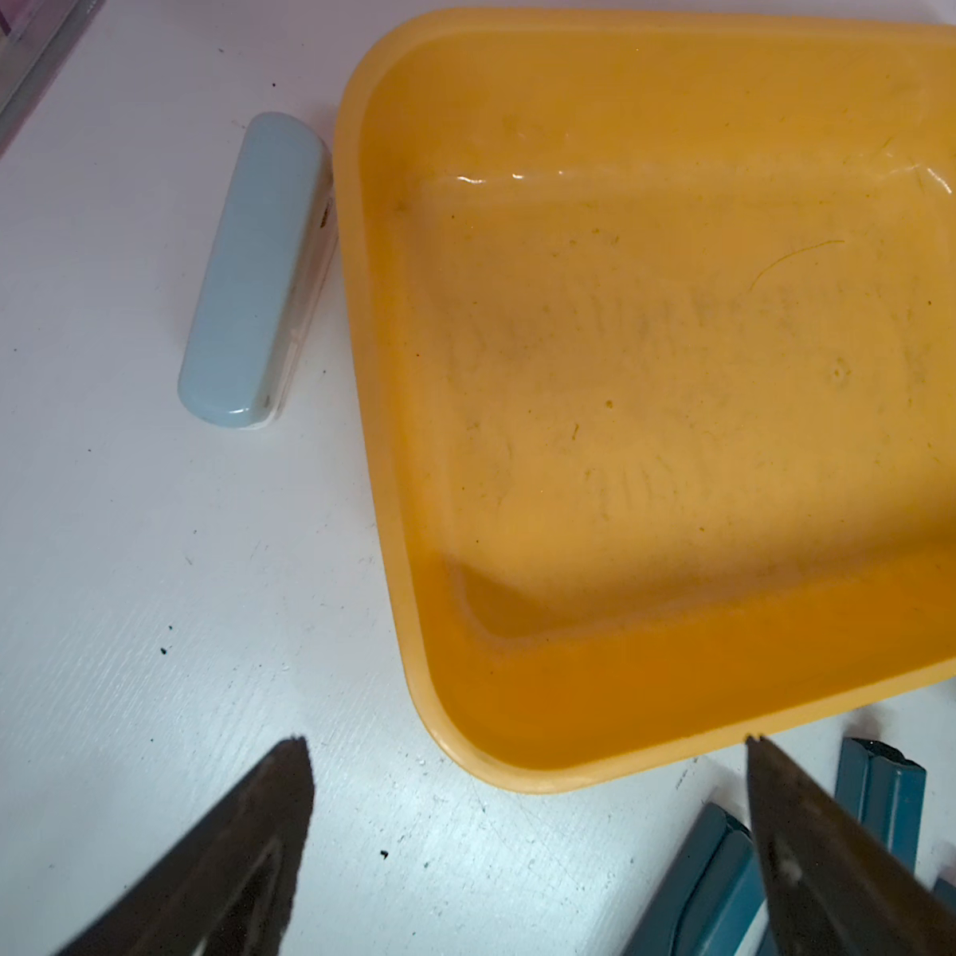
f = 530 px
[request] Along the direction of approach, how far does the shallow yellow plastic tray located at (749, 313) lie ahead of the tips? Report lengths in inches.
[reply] Roughly 8.6 inches
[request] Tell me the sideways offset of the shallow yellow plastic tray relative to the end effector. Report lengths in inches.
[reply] Right by 4.7 inches
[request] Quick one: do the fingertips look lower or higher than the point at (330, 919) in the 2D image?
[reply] Higher
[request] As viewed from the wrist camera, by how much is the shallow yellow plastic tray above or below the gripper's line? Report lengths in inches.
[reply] Up by 1.2 inches
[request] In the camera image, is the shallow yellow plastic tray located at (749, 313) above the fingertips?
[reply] Yes
